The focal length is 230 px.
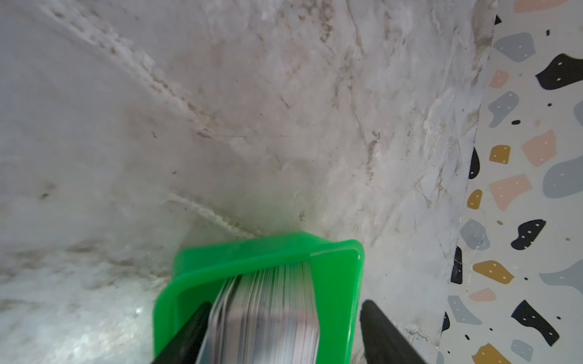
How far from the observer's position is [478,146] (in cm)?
31.2

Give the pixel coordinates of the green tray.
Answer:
(335, 299)

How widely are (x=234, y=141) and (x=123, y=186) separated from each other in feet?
0.165

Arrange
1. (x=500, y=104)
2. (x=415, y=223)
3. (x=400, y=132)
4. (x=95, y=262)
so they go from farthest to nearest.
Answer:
(x=500, y=104) → (x=415, y=223) → (x=400, y=132) → (x=95, y=262)

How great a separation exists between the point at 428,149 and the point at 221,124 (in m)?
0.186

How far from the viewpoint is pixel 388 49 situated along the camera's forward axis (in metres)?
0.161

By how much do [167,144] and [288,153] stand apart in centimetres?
6.2

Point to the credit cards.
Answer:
(268, 327)

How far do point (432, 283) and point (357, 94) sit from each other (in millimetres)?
226

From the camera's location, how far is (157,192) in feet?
0.331

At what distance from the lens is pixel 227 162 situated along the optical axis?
115mm

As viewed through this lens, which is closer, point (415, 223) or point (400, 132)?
point (400, 132)

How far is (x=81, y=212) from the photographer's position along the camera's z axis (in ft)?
0.291

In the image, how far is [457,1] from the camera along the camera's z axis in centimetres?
19.3

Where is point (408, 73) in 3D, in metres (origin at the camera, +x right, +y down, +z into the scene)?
(0.089, -0.078, 0.177)

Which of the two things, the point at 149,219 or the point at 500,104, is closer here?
the point at 149,219

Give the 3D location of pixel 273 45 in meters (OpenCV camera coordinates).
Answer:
(-0.009, -0.065, 0.117)

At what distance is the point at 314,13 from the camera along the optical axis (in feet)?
0.415

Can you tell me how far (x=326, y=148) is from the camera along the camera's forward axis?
0.484ft
